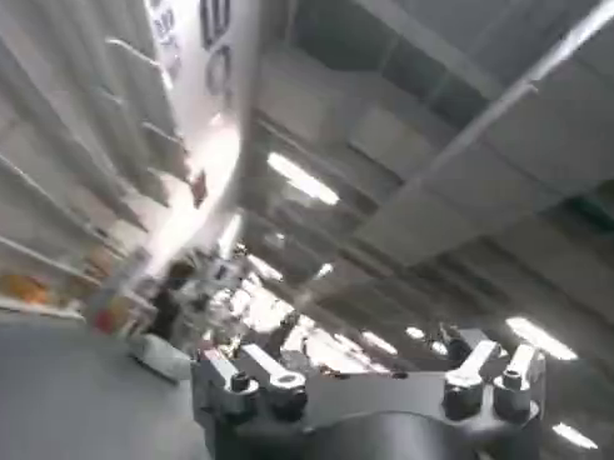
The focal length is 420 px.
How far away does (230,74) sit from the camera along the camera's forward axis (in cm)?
432.6

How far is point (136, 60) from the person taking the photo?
2.464 meters

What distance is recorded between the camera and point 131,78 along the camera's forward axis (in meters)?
2.676

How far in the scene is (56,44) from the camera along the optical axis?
2073 mm

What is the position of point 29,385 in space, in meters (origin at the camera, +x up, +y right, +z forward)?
(-0.691, -1.225, 1.926)

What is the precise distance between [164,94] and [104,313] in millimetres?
2709

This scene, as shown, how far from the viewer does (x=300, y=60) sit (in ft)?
14.951

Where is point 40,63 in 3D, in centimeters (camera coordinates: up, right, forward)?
(77.6, -123.5, 205.1)

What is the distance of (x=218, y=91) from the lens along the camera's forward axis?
424.9 cm

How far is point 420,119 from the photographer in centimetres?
407.9

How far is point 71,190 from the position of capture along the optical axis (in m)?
2.929

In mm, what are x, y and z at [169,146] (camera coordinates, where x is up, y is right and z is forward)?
(658, -1083, 3410)

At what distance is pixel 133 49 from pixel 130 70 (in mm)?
209

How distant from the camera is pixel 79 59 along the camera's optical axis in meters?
2.247
